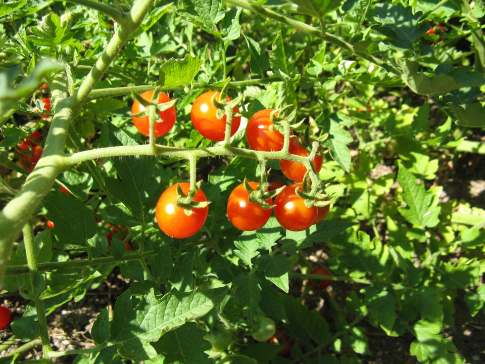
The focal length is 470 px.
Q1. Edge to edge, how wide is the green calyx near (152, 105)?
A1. Around 18 mm

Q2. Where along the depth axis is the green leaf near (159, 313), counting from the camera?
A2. Around 243 mm

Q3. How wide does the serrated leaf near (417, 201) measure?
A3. Around 28 mm

